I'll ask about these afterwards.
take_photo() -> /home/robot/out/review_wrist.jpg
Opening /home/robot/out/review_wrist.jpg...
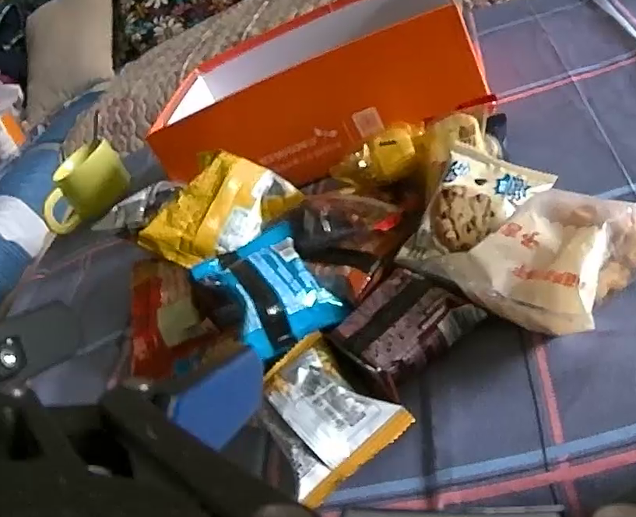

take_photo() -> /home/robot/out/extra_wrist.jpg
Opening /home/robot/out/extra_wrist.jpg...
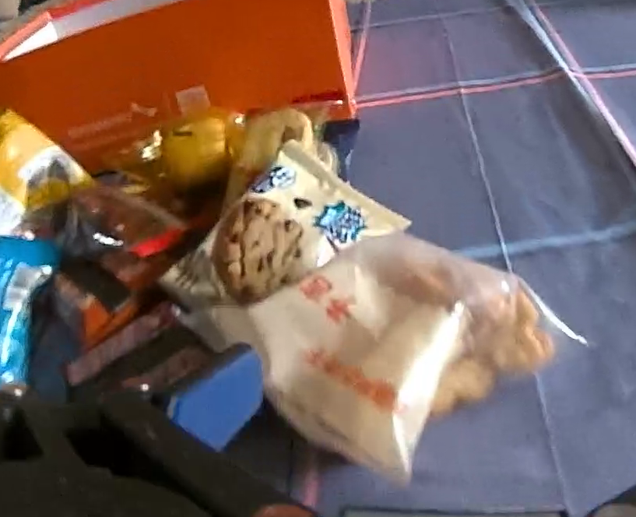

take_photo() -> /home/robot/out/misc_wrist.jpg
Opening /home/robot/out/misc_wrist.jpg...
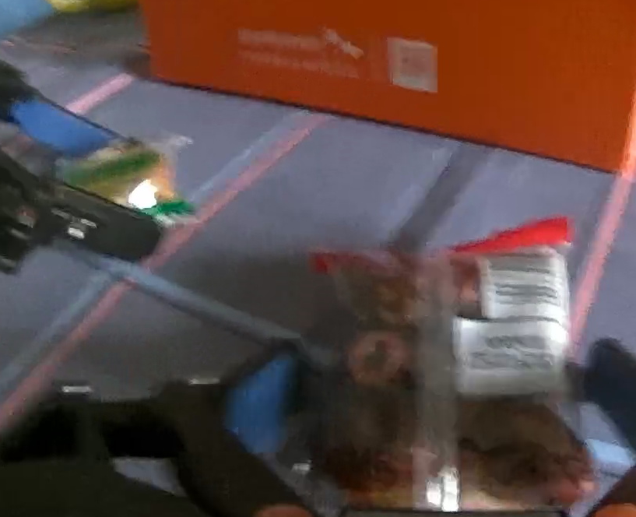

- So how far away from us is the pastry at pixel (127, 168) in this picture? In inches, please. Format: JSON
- {"value_in": 9.2}
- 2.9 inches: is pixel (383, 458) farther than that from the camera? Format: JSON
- {"value": true}
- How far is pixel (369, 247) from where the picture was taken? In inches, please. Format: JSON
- {"value_in": 8.3}
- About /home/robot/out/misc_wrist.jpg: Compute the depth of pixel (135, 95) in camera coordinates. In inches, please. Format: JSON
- {"value_in": 13.6}
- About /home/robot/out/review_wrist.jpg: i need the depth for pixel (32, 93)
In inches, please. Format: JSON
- {"value_in": 66.4}
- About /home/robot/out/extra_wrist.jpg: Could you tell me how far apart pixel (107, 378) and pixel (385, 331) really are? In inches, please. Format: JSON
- {"value_in": 4.3}
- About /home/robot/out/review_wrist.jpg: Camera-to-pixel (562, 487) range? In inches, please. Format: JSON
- {"value_in": 8.5}
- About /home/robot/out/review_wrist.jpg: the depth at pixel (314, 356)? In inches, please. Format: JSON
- {"value_in": 12.2}
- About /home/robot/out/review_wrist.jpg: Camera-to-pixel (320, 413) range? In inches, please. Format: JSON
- {"value_in": 11.0}
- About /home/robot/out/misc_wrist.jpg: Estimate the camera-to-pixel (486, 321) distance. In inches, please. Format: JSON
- {"value_in": 4.9}
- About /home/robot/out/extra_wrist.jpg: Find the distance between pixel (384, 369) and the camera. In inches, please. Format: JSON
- {"value_in": 6.4}
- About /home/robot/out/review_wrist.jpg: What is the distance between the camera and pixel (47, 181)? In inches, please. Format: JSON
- {"value_in": 47.9}
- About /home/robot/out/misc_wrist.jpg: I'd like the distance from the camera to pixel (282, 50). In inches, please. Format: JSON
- {"value_in": 11.0}
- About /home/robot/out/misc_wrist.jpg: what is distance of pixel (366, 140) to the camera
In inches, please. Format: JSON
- {"value_in": 10.5}
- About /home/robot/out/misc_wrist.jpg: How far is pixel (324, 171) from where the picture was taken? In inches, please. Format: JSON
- {"value_in": 9.9}
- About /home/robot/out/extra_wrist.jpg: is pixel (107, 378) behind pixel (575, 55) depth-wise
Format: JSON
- {"value": false}
